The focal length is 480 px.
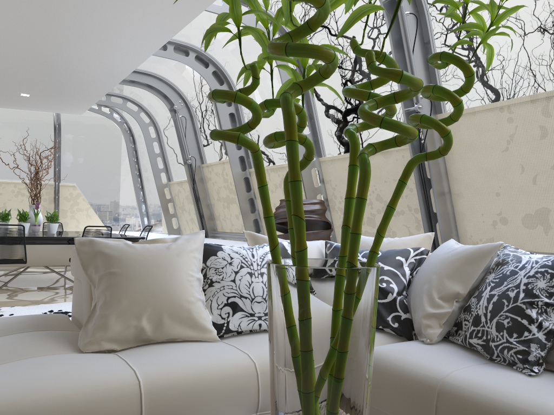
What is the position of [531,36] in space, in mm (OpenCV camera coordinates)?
(1703, -1148, 3216)

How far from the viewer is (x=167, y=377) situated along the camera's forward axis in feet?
5.56

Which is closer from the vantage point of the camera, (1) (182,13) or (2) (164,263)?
(2) (164,263)

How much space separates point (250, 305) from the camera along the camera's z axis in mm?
2242

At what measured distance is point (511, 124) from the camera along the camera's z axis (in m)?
3.41

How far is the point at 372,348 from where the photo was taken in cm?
81

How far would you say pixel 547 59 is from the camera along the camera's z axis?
317 centimetres

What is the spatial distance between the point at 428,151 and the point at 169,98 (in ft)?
15.9

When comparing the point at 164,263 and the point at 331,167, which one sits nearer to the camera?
the point at 164,263

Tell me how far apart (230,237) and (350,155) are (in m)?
6.51

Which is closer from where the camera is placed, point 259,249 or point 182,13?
point 259,249

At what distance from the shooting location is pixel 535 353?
1736 mm

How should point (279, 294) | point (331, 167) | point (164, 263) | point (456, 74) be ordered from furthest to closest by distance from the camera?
point (331, 167) > point (456, 74) > point (164, 263) > point (279, 294)

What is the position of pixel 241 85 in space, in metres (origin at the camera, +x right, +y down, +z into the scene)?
(-0.47, -1.61, 6.29)

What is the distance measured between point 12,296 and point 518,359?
6033 mm

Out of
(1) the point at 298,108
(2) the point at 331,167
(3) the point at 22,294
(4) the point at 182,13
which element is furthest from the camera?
(3) the point at 22,294

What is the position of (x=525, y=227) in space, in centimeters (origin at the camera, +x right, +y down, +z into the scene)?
(182, 15, 352)

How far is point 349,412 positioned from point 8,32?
549cm

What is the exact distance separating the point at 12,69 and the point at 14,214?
15.4ft

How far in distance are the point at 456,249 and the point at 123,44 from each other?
14.2 ft

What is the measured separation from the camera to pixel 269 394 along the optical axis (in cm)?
188

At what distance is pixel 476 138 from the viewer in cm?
365

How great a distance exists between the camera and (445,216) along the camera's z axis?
398 cm
